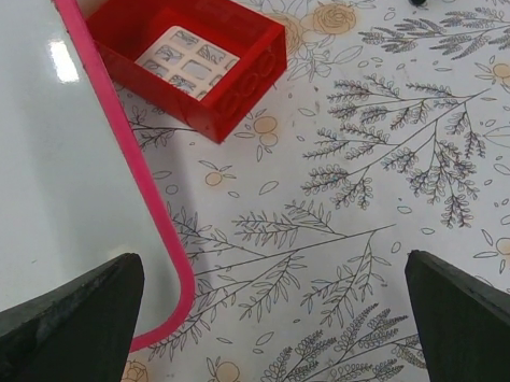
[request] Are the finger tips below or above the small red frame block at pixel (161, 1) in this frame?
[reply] below
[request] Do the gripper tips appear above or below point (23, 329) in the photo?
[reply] above
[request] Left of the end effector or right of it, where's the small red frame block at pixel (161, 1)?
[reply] left
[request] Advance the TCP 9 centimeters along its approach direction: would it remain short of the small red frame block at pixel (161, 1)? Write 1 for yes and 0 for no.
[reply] 1
